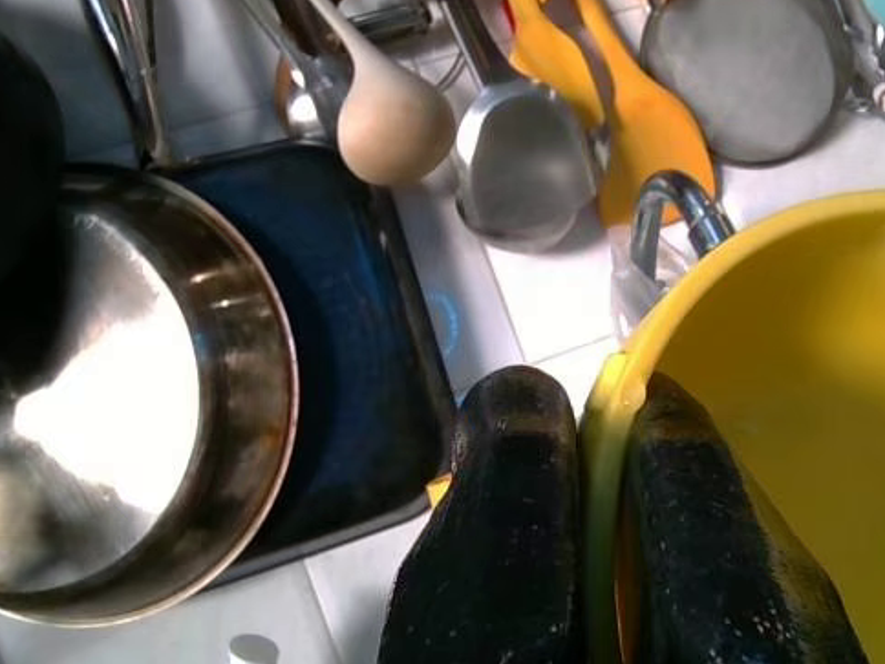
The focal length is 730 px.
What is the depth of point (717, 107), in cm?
55.2
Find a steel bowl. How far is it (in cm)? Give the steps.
Position in the image: (117, 405)
Edges: (117, 171), (117, 621)
Span in pixels = 621 − 171 = 450 px
Real span ≈ 26.3 cm
Depth = focal length × real span ÷ span in pixels = 730 × 26.3 ÷ 450 = 42.7 cm
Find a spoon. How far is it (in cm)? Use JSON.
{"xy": [395, 127], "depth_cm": 44.6}
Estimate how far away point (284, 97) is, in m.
0.496
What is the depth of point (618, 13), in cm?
55.9
